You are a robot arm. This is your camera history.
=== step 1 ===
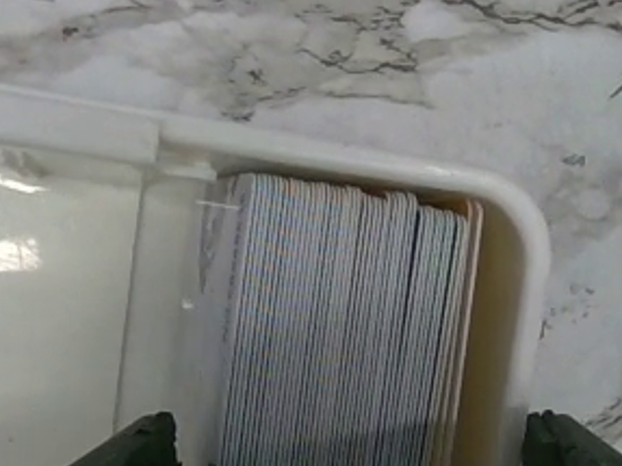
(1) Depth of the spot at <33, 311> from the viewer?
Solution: Roughly 18.3 centimeters from the viewpoint.
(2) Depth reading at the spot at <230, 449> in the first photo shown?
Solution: It's about 13.6 centimeters away.
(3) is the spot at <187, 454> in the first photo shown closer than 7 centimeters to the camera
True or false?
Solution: false
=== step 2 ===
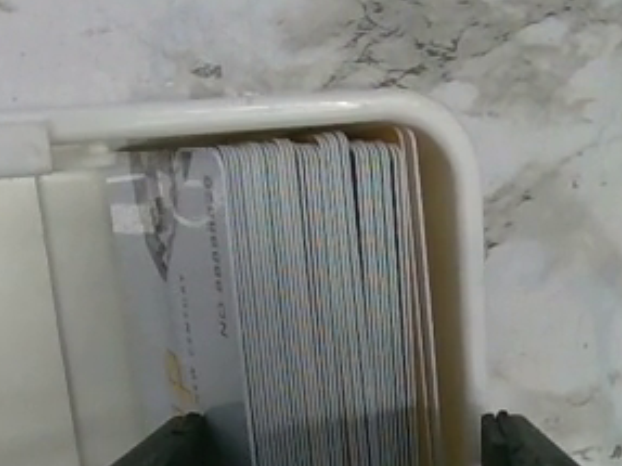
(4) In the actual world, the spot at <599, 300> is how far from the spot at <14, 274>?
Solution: roughly 14.9 centimeters
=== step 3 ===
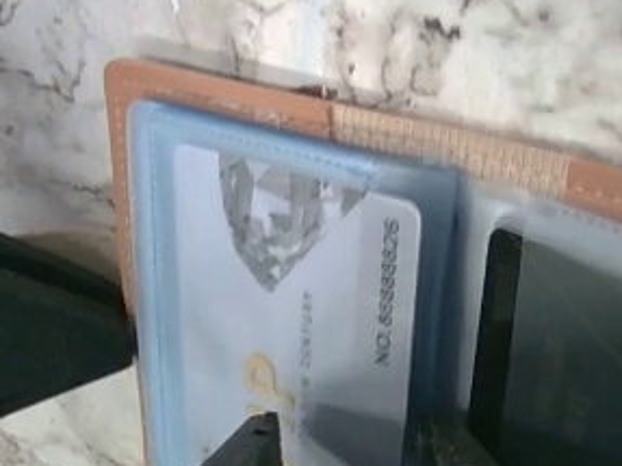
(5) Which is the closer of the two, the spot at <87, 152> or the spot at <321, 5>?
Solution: The spot at <321, 5> is nearer.
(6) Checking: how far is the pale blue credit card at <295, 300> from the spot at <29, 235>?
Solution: Around 11.8 centimeters, point to point.
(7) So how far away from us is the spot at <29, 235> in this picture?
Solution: Approximately 24.0 centimeters.
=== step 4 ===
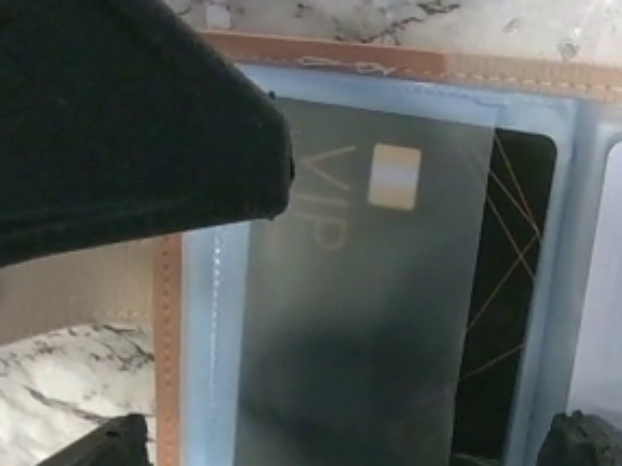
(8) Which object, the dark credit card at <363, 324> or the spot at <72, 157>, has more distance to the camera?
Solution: The dark credit card at <363, 324> is the more distant one.
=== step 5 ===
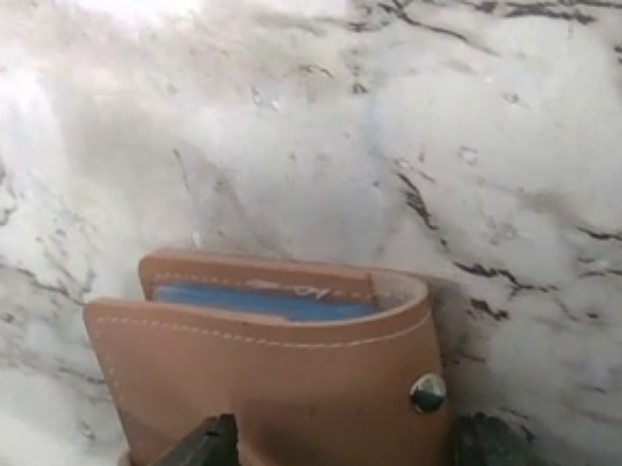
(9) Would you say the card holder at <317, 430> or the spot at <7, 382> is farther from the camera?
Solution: the spot at <7, 382>
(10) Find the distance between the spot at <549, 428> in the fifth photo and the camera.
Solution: Looks like 13.8 centimeters.
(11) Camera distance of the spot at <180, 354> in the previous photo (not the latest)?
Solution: It's about 18.4 centimeters away.
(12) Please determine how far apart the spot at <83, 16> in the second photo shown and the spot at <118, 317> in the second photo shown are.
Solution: My estimate is 6.2 centimeters.
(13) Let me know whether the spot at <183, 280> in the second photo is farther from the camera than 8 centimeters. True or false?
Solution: true
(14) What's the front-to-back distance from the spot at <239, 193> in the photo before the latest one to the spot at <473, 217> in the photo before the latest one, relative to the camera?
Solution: About 5.4 centimeters.
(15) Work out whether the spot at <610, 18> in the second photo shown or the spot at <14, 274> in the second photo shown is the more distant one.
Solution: I think the spot at <610, 18> in the second photo shown.
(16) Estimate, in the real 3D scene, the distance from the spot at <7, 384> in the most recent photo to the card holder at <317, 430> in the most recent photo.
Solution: Roughly 13.3 centimeters.
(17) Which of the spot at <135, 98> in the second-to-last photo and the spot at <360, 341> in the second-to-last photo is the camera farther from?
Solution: The spot at <360, 341> in the second-to-last photo is further away.
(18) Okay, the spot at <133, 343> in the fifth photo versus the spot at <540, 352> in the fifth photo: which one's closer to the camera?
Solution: Looks like the spot at <540, 352> in the fifth photo.
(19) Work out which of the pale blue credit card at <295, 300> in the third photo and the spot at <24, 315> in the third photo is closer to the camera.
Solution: The pale blue credit card at <295, 300> in the third photo is the nearer one.
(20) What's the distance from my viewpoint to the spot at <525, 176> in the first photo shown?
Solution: About 21.0 centimeters.
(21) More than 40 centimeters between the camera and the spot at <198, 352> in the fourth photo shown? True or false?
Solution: false
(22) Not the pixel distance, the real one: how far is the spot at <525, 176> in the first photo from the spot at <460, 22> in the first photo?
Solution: Around 4.0 centimeters.
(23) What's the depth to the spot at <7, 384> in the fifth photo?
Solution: The depth is 24.0 centimeters.
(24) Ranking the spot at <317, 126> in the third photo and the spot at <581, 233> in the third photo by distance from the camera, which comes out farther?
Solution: Probably the spot at <317, 126> in the third photo.
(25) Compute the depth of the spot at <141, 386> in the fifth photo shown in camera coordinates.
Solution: The camera is 16.5 centimeters from the spot at <141, 386> in the fifth photo shown.
